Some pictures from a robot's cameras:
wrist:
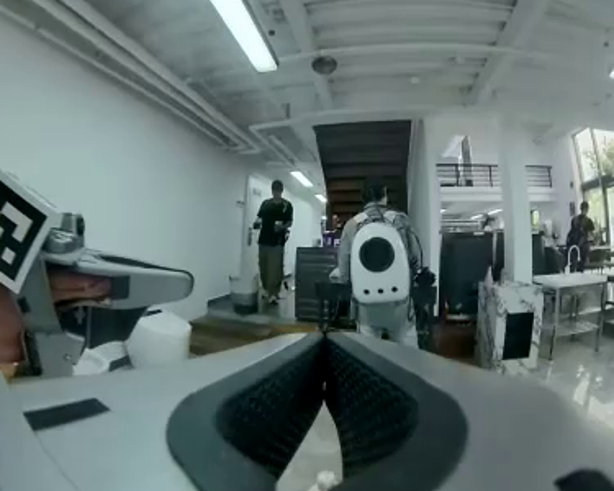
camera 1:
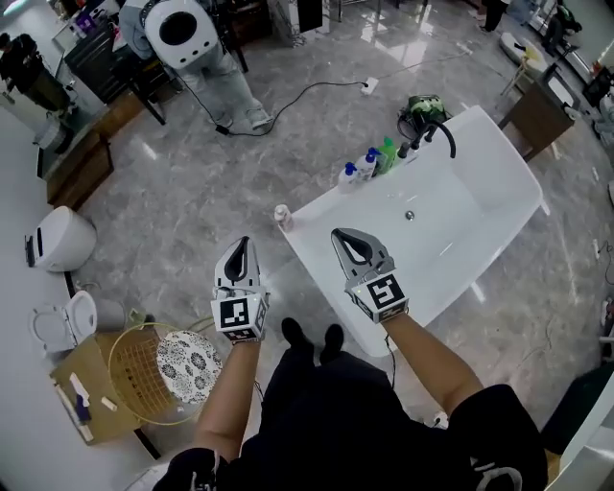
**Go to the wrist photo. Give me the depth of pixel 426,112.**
Around 224 cm.

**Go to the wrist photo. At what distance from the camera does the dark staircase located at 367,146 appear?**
About 310 cm.

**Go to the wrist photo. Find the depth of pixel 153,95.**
Around 184 cm.

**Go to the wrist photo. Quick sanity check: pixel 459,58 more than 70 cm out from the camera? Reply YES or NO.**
YES.

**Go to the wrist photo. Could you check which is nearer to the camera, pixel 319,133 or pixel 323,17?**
Closer: pixel 323,17

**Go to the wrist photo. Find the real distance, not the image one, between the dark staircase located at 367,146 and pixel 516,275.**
Roughly 238 cm.

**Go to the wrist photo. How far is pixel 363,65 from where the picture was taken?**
Maybe 193 cm.

